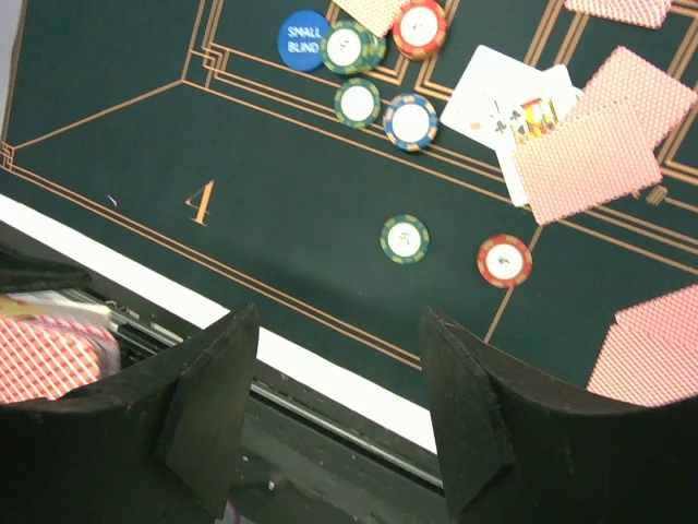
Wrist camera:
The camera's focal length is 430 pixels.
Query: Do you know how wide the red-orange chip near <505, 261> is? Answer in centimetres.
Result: 4.0
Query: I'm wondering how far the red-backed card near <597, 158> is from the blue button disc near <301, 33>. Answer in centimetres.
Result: 25.5
